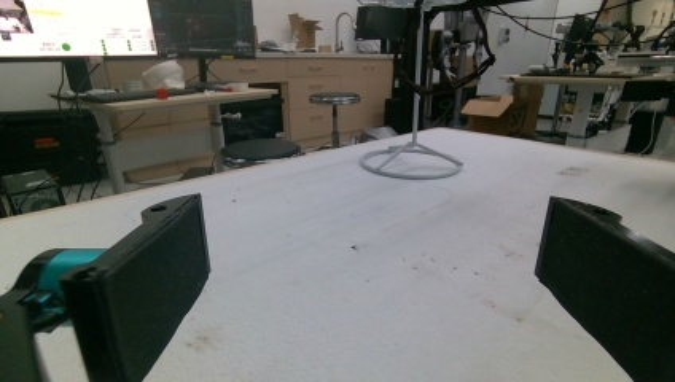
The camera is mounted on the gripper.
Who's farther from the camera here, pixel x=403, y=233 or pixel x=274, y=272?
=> pixel x=403, y=233
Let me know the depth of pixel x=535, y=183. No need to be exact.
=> 0.40 metres
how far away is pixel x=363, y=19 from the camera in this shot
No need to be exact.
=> 3.39 metres
